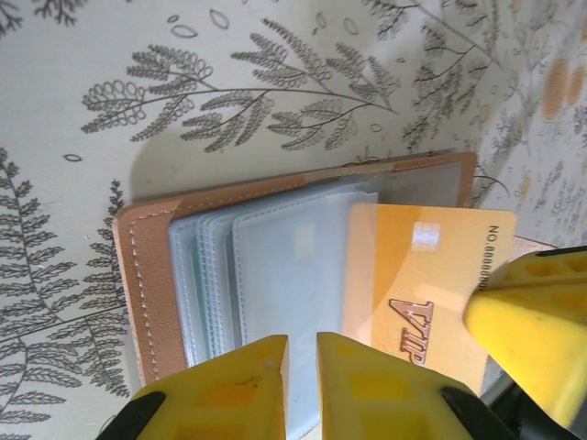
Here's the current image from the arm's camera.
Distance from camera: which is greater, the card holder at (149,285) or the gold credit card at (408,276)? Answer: gold credit card
